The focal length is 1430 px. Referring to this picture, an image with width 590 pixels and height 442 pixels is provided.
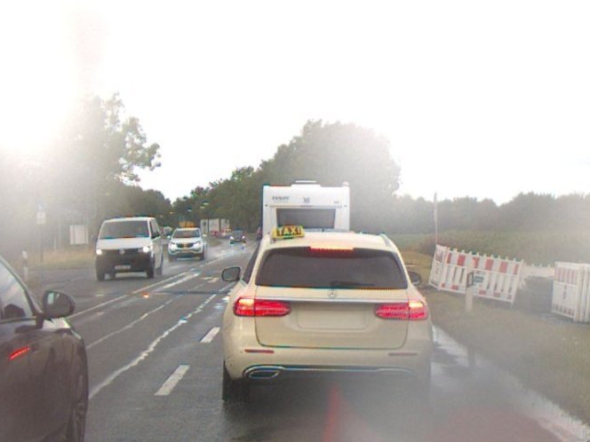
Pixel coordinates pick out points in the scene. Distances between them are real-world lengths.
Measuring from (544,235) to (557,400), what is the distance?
56480 millimetres

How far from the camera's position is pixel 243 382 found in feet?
39.2

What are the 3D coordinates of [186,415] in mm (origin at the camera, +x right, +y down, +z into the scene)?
(-896, 1528, 11831)

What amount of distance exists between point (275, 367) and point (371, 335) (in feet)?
2.69

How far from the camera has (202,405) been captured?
12.4 meters

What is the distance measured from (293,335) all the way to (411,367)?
996 mm

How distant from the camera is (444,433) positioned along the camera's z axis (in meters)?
11.1

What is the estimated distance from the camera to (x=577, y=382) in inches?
518

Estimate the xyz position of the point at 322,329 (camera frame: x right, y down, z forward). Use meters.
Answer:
(0.22, 0.85, 11.70)

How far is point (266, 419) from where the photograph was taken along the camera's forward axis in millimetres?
11594

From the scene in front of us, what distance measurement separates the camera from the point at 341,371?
459 inches

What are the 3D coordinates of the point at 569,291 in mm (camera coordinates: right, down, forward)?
(5301, 1295, 27605)

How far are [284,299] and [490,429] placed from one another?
1924 mm

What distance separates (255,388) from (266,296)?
720 millimetres

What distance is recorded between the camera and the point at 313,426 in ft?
37.7

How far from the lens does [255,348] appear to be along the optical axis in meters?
11.7

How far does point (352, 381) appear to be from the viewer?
38.3 feet
